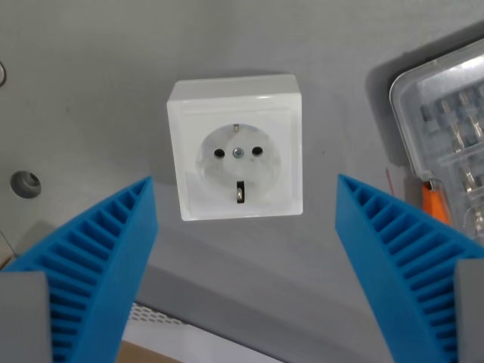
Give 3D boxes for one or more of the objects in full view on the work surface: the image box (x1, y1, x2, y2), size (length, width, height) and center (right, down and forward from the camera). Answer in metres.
white power socket: [167, 75, 302, 221]; [0.061, 0.060, 0.050]; [-0.002, -0.020, 0.236] m

